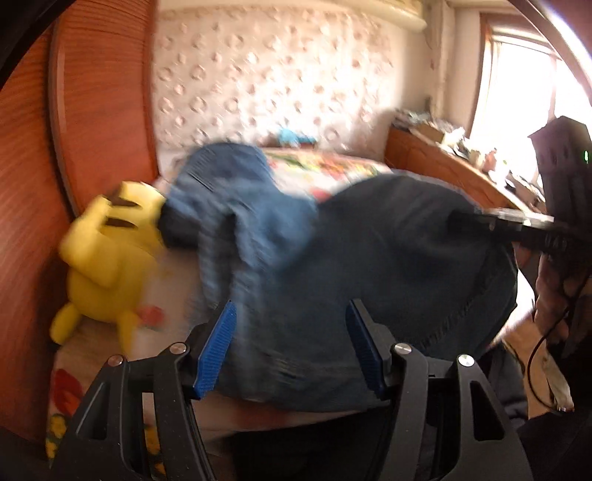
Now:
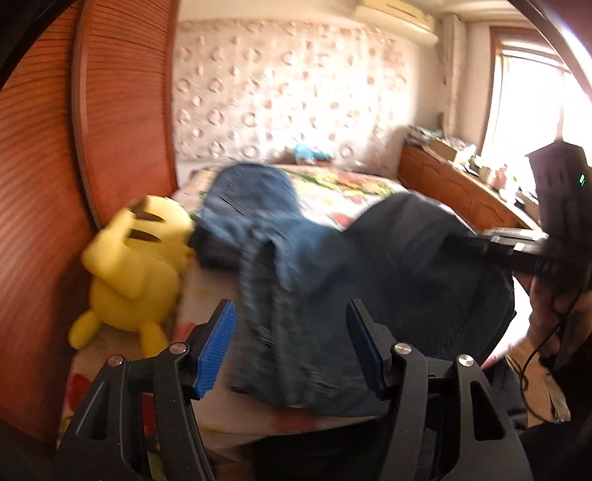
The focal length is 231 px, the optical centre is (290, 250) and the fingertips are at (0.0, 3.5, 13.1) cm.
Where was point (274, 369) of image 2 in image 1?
[231, 355]
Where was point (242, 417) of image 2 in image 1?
[201, 410]
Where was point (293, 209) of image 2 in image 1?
[265, 184]
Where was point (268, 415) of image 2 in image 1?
[228, 409]
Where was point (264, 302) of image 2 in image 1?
[225, 279]
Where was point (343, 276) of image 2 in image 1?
[321, 252]
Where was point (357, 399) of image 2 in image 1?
[332, 391]
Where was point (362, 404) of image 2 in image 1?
[337, 398]
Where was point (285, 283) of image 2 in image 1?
[247, 258]
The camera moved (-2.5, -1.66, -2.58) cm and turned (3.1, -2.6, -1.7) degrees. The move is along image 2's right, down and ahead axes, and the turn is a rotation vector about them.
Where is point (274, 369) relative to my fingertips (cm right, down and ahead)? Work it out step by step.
In image 1: (231, 355)
Lens distortion: too large to triangulate
Estimated depth ≈ 17.9 cm
Right of the camera ≈ -1.4 cm
Down from the camera ≈ 10.1 cm
From the fingertips = (right, down, depth) − fingertips = (-1.4, 10.1, 17.9) − (0.0, 3.5, 13.1) = (-1.4, 6.6, 4.8) cm
Between the fingers? no
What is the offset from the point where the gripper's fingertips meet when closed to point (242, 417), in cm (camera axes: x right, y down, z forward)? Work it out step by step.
In image 1: (201, 410)
Lens distortion: too large to triangulate
Estimated depth ≈ 16.6 cm
Right of the camera ≈ -4.4 cm
Down from the camera ≈ 15.2 cm
From the fingertips = (right, down, depth) − fingertips = (-4.4, 15.2, 16.6) − (0.0, 3.5, 13.1) = (-4.4, 11.7, 3.5) cm
Between the fingers? no
